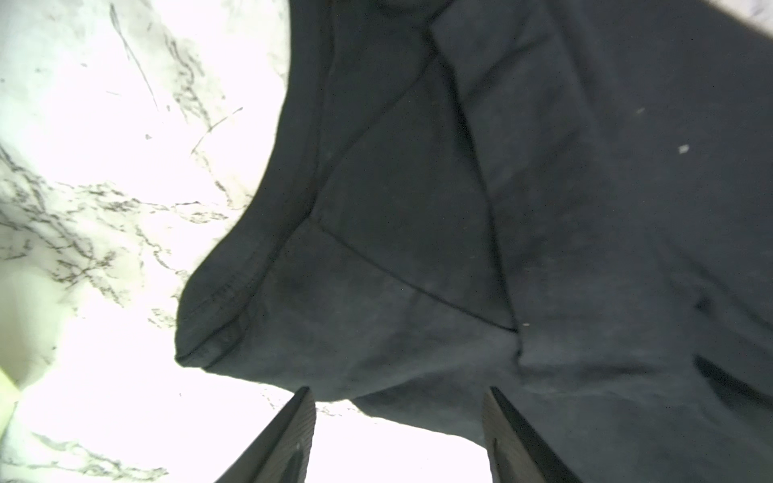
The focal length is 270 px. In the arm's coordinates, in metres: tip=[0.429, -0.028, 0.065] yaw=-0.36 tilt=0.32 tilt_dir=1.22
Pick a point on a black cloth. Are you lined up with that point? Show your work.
Black cloth: pixel (505, 222)
Going straight down, the gripper lands at: (395, 338)
Error right in the image ≈ 0.051 m
Error up in the image ≈ 0.055 m
Image right, in the arm's axes = (cos(yaw), sin(yaw)) = (cos(-0.36), sin(-0.36)) = (0.936, -0.352)
Image up, in the arm's axes = (-sin(yaw), cos(yaw)) = (0.352, 0.936)
Move = error right · image right + error up · image up = 0.051 · (0.936, -0.352) + 0.055 · (0.352, 0.936) = (0.067, 0.034) m
New position = tip + move = (0.429, -0.028) + (0.067, 0.034) = (0.496, 0.006) m
Distance to move = √(0.067² + 0.034²) = 0.075 m
Lined up (within 0.02 m)? 0.075 ≥ 0.02, so no
